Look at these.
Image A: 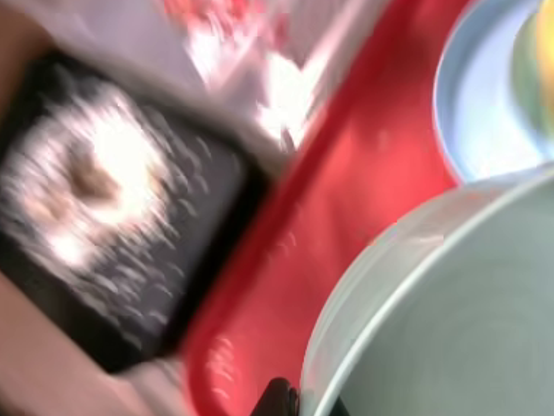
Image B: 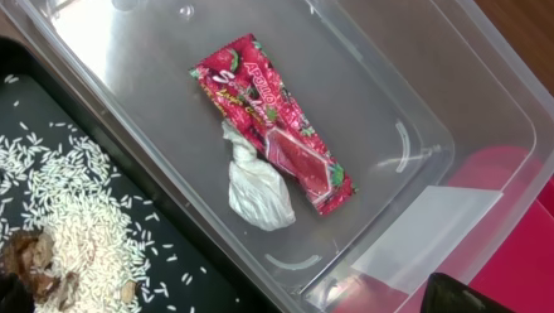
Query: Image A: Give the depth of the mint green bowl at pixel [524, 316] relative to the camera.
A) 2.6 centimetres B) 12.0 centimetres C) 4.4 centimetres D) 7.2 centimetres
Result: B)
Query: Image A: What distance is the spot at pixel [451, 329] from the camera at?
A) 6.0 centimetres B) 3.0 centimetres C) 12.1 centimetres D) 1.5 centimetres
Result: C)
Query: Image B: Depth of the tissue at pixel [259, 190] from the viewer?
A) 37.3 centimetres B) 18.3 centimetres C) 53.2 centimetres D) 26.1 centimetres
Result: D)
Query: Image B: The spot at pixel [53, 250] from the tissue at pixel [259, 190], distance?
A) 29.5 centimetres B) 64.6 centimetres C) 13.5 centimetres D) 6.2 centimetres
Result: C)
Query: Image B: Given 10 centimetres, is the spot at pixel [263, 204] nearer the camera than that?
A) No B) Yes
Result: A)
